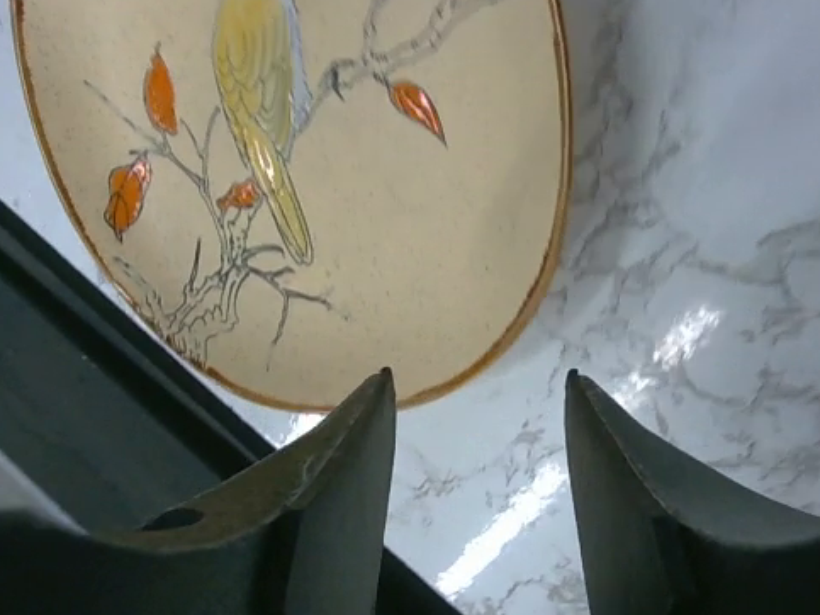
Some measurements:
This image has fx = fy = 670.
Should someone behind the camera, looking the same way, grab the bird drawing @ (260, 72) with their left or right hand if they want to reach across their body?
right
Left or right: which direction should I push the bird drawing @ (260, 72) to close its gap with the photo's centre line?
right
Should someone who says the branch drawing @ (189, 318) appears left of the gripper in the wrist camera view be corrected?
no
